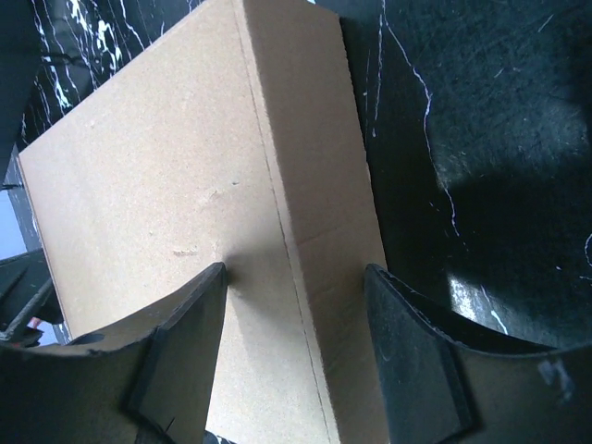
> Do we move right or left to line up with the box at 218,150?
left
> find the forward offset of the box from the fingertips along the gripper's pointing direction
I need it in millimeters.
29
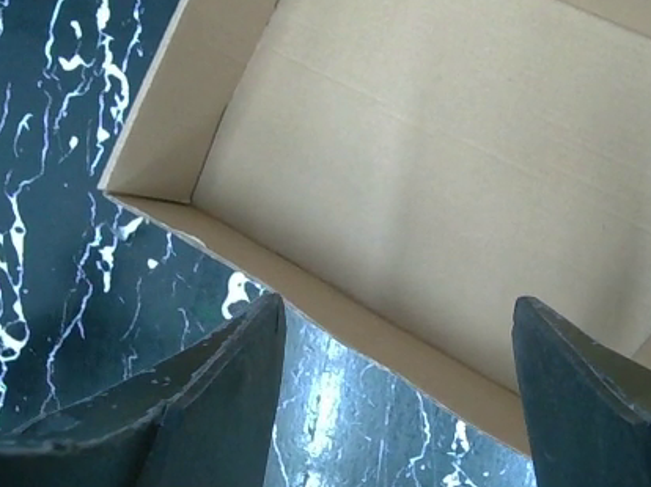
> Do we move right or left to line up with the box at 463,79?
right
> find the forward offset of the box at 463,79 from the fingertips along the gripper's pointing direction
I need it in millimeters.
173
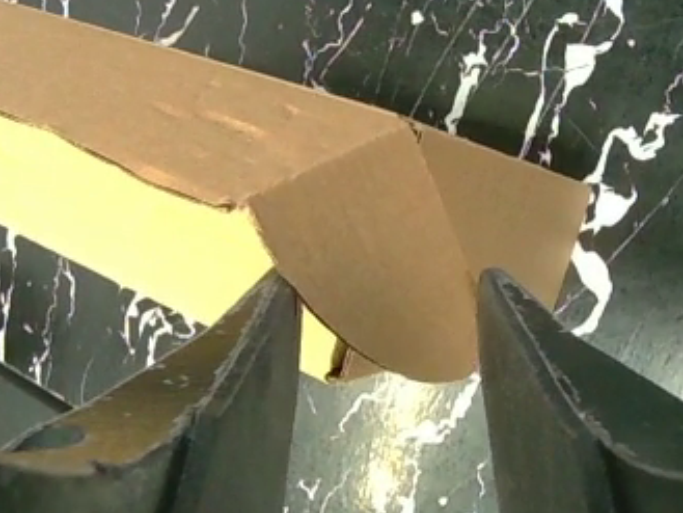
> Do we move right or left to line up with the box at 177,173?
left
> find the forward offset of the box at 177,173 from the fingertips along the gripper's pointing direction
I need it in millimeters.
23
